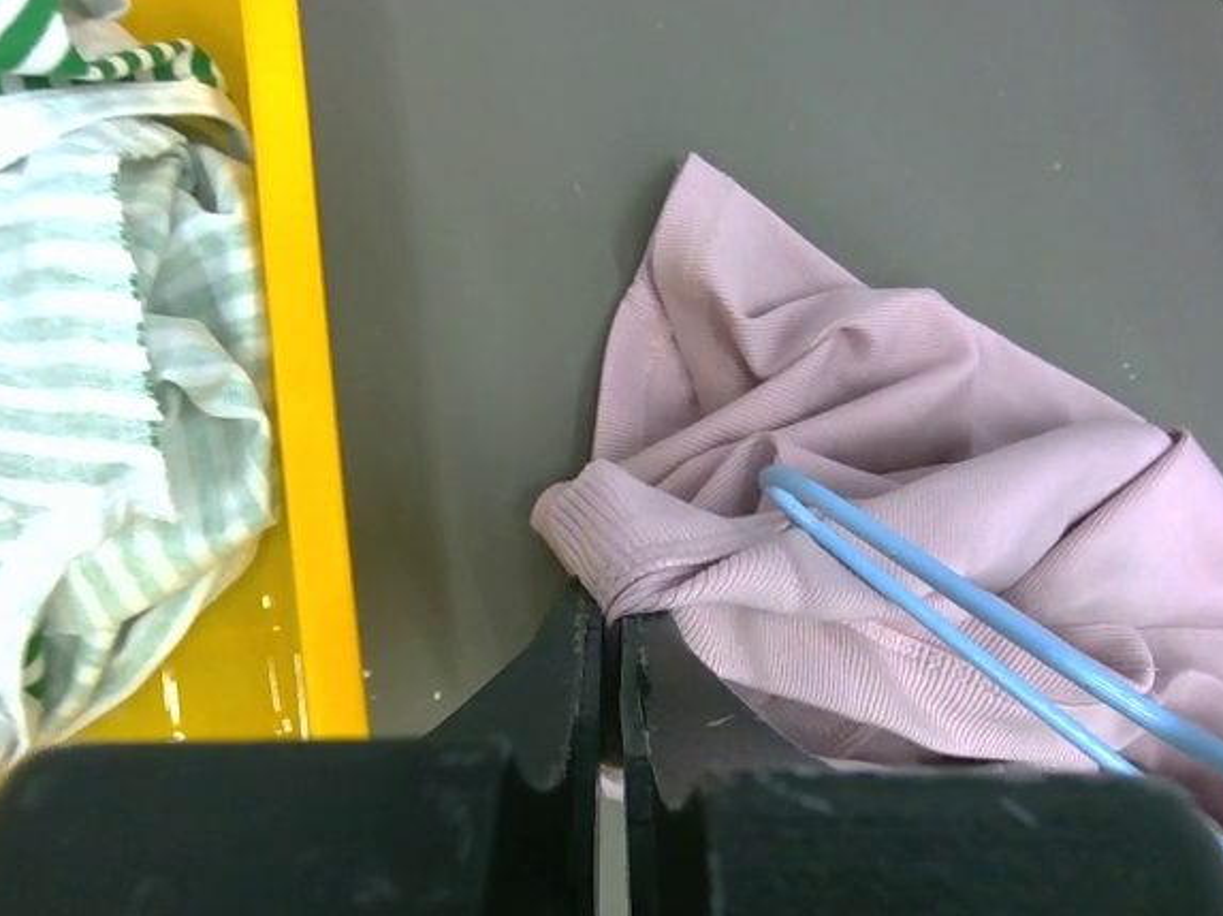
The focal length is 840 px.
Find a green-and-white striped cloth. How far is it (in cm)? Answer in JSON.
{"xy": [92, 349], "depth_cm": 16.1}
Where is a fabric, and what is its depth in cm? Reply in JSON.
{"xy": [756, 355], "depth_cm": 24.6}
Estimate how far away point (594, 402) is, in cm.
26.5
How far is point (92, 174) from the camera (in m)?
0.162
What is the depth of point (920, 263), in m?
0.305
